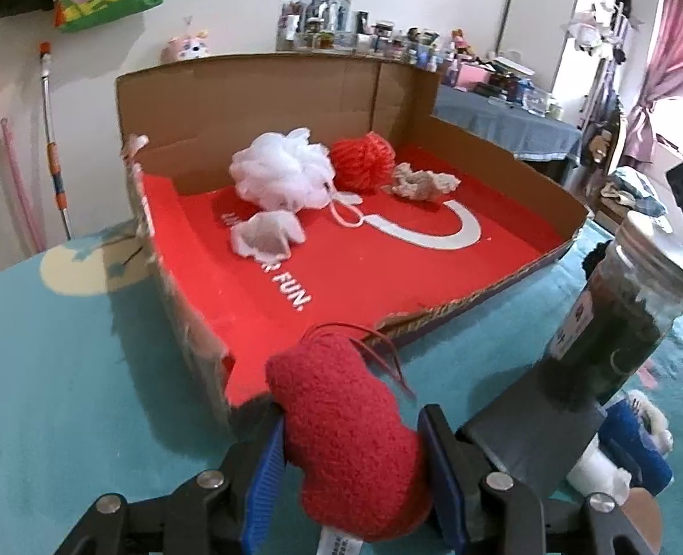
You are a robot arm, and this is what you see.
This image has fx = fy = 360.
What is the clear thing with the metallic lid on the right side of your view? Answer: A jar with dark contents
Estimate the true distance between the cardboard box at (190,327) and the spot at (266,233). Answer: around 143 mm
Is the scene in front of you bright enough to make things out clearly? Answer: Yes, the scene is brightly lit and the nearby objects are easy to make out.
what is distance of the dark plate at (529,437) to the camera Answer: around 104 mm
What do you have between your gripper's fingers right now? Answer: I'm holding a soft, fuzzy red object with a thin red cord and a white tag.
